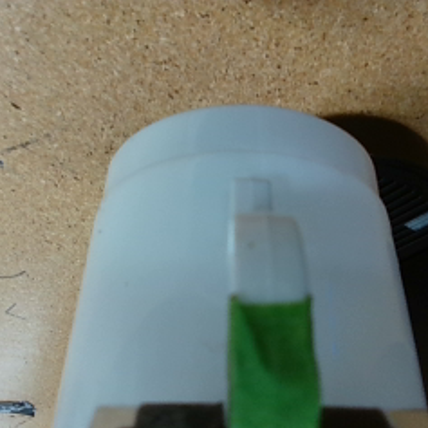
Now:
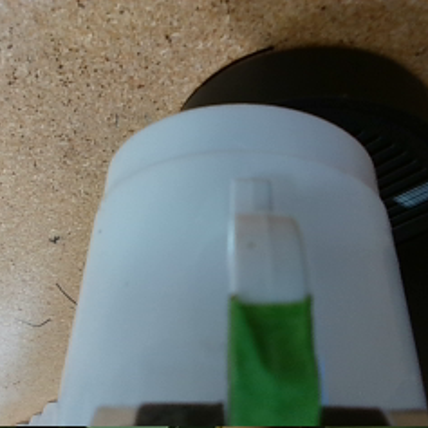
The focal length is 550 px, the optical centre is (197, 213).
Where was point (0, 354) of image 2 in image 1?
[51, 375]
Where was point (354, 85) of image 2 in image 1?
[376, 146]
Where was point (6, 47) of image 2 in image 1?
[108, 126]
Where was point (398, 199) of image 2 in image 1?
[407, 225]
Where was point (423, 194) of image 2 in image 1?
[427, 220]
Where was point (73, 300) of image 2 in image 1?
hidden
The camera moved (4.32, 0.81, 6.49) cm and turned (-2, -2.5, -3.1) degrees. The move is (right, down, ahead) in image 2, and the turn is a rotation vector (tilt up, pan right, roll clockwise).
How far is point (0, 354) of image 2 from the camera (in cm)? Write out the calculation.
Match in image 1: (51, 375)
Lens distortion: small
With the camera's turn undone = (51, 375) rotated by (2, 2.5, 3.1) degrees = (70, 345)
Disparity in x = 70 − 0 = 70 px
Pixels from centre = 70 − 197 = -127 px
Depth = (focal length × move right − pixels from centre × move ahead) / disparity = (550 × 4.32 − (-127) × 6.49) / 70 = (2376 − (-824.23)) / 70 = 3200.23 / 70 = 45.7 cm
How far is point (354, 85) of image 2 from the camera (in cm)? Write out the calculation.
Match in image 1: (376, 146)
Lens distortion: small
With the camera's turn undone = (376, 146) rotated by (2, 2.5, 3.1) degrees = (408, 136)
Disparity in x = 408 − 354 = 54 px
Pixels from centre = 408 − 197 = 211 px
Depth = (focal length × move right − pixels from centre × move ahead) / disparity = (550 × 4.32 − 211 × 6.49) / 54 = (2376 − 1369.39) / 54 = 1006.61 / 54 = 18.6 cm
